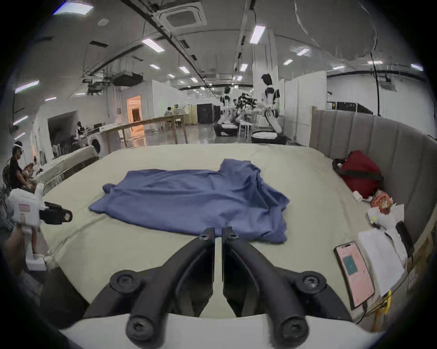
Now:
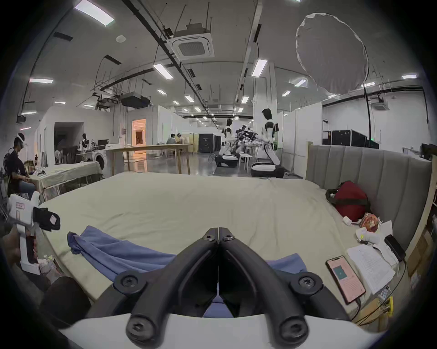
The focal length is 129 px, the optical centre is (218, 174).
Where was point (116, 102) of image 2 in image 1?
[107, 84]
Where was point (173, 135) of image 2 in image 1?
[169, 108]
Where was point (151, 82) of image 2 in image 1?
[143, 58]
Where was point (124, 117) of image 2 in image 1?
[118, 97]
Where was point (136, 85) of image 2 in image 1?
[126, 63]
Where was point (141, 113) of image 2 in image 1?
[135, 90]
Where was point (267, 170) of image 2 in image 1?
[268, 138]
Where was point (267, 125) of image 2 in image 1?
[267, 91]
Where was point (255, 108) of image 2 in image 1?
[255, 75]
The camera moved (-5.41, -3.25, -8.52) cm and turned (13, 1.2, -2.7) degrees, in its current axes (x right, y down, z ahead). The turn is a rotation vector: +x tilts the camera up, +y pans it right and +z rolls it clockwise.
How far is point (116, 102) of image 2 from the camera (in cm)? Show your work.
Match in image 1: (107, 84)
Lens distortion: too large to triangulate
Depth: about 524.6 cm
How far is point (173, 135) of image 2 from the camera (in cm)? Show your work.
Match in image 1: (169, 108)
Lens distortion: too large to triangulate
Depth: about 668.4 cm
